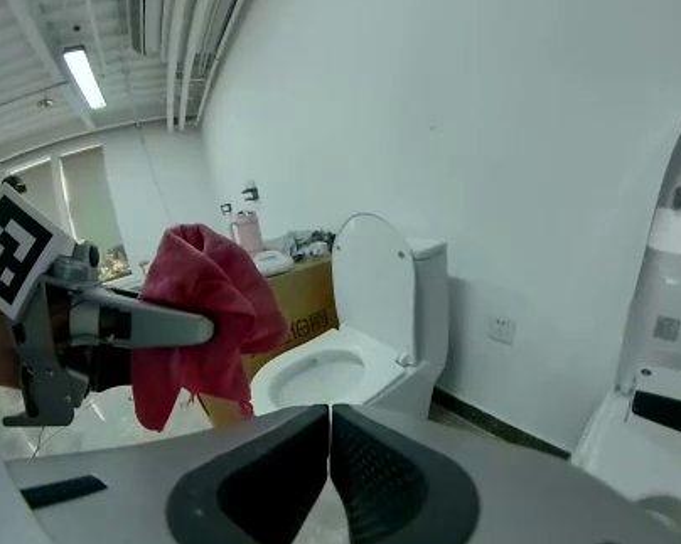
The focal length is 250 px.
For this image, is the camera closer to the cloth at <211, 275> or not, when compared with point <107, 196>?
yes
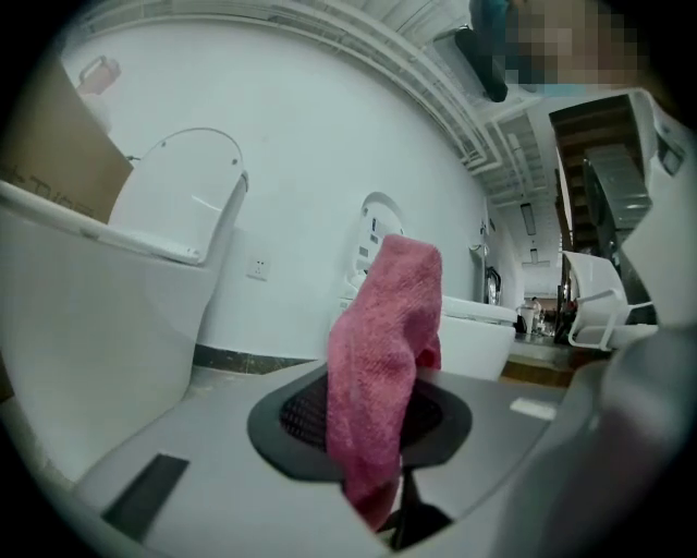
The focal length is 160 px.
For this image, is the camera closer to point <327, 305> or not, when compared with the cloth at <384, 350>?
no
